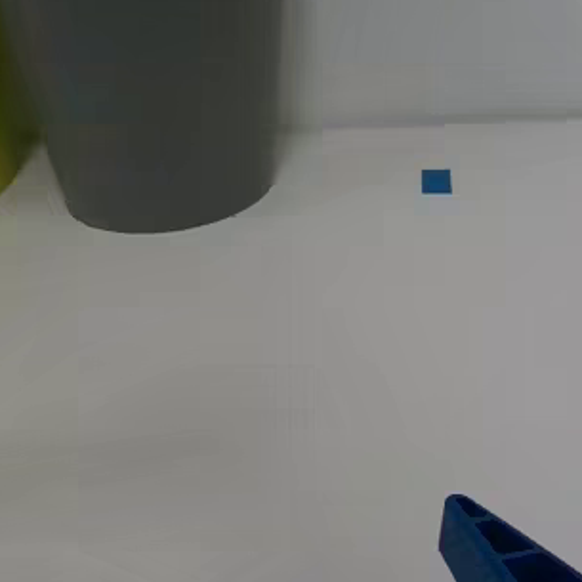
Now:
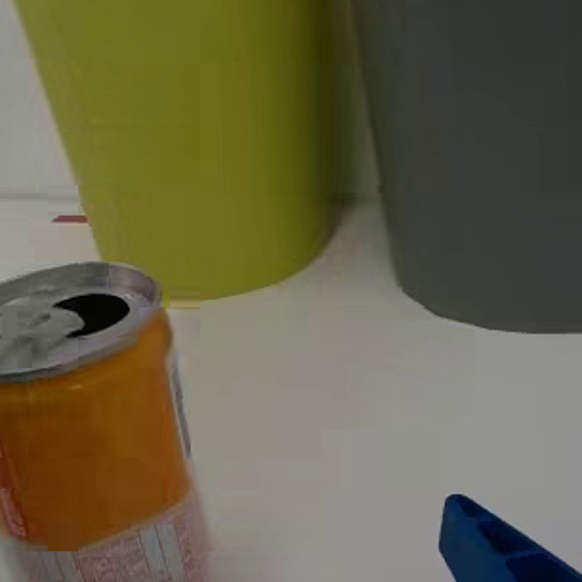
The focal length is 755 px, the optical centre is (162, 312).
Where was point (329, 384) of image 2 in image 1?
[0, 286]
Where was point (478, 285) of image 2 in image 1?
[109, 199]
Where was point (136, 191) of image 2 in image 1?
out of view
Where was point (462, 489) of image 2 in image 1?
[81, 344]
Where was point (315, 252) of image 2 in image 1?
[3, 183]
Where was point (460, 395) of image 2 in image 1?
[93, 282]
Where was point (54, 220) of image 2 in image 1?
out of view
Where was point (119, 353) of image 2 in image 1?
out of view
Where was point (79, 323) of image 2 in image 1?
out of view
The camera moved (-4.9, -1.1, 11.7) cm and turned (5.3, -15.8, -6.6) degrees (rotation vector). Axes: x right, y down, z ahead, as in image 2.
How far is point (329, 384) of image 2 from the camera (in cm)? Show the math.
In image 1: (0, 286)
Lens distortion: small
Corrected for the turn = (0, 286) rotated by (-5.3, 15.8, 6.6) degrees = (210, 350)
Disparity in x = 210 − 329 = -119 px
Pixels from centre = 210 − 162 = 48 px
Depth = (focal length × move right − pixels from centre × move ahead) / disparity = (755 × (-4.9) − 48 × 11.7) / (-119) = (-3699.5 − 561.6) / (-119) = -4261.1 / (-119) = 35.8 cm
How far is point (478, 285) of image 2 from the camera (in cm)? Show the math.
In image 1: (109, 199)
Lens distortion: small
Corrected for the turn = (109, 199) rotated by (-5.3, 15.8, 6.6) degrees = (328, 275)
Disparity in x = 328 − 478 = -150 px
Pixels from centre = 328 − 162 = 166 px
Depth = (focal length × move right − pixels from centre × move ahead) / disparity = (755 × (-4.9) − 166 × 11.7) / (-150) = (-3699.5 − 1942.2) / (-150) = -5641.7 / (-150) = 37.6 cm
